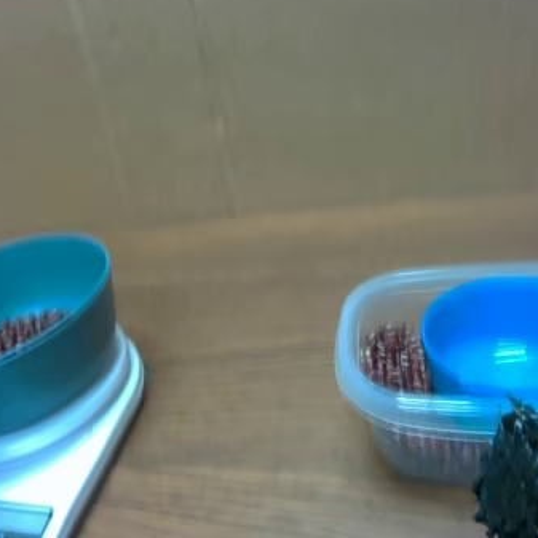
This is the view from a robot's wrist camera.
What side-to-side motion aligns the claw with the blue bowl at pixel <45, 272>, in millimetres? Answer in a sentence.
To line the gripper up with the blue bowl at pixel <45, 272>, it needs to move 159mm left.

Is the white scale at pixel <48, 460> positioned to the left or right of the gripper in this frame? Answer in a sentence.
With the gripper as reference, the white scale at pixel <48, 460> sits to the left.

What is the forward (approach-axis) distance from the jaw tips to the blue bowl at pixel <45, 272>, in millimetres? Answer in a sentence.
Projected onto the approach axis, the distance from the fingertips to the blue bowl at pixel <45, 272> comes to 295mm.

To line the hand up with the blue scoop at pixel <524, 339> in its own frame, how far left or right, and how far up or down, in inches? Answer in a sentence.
The in-plane displacement from the gripper axis to the blue scoop at pixel <524, 339> amounts to 6.3in right and 3.9in down.

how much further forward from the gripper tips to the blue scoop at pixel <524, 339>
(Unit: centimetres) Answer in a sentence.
Along the tool axis, the blue scoop at pixel <524, 339> sits beyond the tool tip by 17.7cm.

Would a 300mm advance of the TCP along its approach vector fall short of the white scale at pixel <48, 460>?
no

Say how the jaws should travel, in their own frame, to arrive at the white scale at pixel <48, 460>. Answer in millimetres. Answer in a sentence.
The fingertips will meet the white scale at pixel <48, 460> after a gripper-frame move of 116mm left, 172mm down and 155mm forward.

